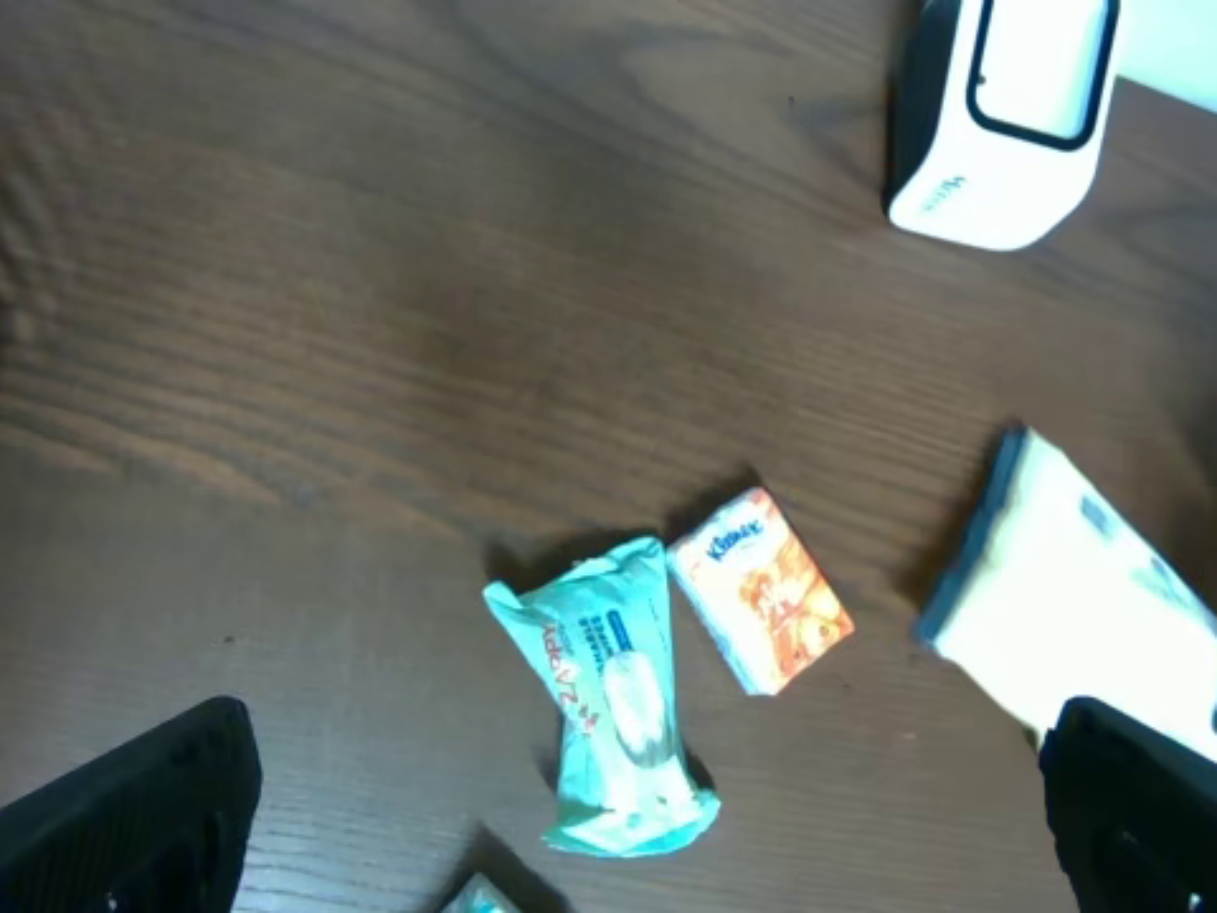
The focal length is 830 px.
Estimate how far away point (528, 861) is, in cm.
32.7
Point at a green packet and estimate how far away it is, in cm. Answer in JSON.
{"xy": [589, 625], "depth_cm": 31.5}
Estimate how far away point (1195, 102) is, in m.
0.519
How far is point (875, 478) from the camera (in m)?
0.402
